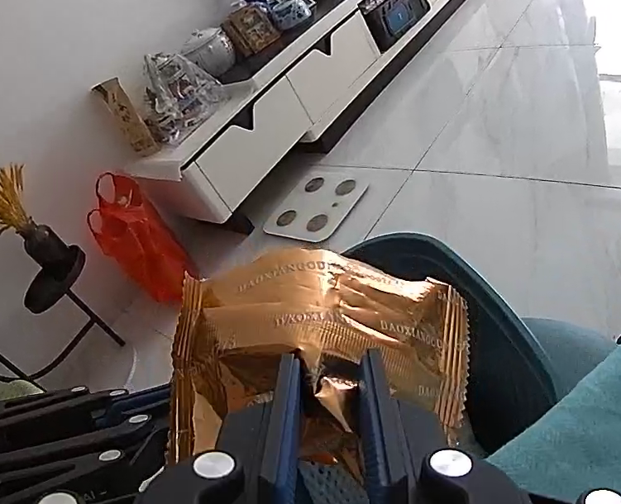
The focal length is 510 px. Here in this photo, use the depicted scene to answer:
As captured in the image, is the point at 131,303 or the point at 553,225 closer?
the point at 553,225

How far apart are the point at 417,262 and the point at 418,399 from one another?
181 mm

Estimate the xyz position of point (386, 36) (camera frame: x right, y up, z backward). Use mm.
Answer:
(314, 901, -1979)

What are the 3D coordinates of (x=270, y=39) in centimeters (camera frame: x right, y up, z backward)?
(-15.3, 80.1, -179.7)

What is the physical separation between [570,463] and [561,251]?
1.073 m

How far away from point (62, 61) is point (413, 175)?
1232 millimetres

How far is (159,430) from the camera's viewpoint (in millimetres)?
150

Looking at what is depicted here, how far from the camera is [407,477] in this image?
7.5cm

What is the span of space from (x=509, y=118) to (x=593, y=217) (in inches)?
21.81

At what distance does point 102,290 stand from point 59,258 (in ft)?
1.246

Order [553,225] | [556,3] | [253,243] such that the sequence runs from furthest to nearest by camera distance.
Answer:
[556,3] → [253,243] → [553,225]

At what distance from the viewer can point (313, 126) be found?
1.803 meters

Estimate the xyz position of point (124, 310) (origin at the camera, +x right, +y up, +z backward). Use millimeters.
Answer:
(-666, -209, -1730)

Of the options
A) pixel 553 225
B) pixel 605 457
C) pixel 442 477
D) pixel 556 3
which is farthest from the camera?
pixel 556 3

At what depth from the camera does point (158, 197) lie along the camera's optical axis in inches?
66.87

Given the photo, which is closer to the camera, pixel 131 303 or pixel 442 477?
pixel 442 477

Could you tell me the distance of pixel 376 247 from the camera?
0.321 metres

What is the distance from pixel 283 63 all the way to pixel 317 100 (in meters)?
0.201

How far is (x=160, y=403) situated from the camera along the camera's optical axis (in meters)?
0.177

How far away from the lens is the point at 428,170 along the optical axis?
1.514 m

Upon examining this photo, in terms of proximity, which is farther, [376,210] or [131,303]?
[131,303]

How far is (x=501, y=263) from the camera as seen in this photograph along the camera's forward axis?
1135 mm

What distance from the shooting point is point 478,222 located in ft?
4.154
